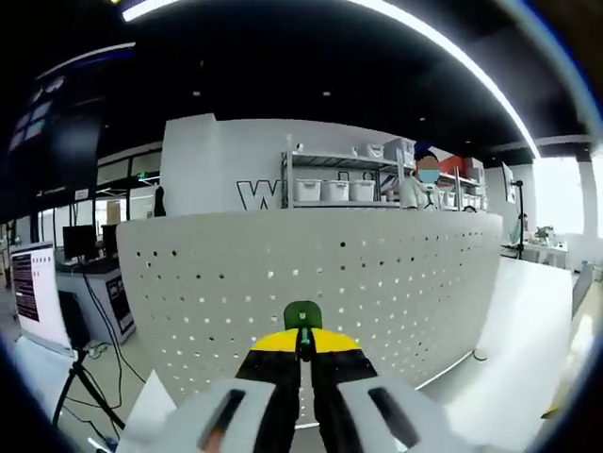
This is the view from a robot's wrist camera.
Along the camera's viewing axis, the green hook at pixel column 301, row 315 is 0.4 ft out.
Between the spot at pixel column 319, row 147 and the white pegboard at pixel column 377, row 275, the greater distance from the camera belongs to the spot at pixel column 319, row 147.
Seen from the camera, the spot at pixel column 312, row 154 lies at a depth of 7.1 ft.
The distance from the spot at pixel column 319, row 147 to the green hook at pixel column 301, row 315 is 9.7 ft.
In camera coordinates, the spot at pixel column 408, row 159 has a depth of 7.8 ft.
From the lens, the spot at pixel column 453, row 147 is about 9.8 ft away.
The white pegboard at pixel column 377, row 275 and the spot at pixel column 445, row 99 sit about 10.3 ft from each other.
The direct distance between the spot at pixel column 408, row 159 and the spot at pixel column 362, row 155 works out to 2.2 ft.
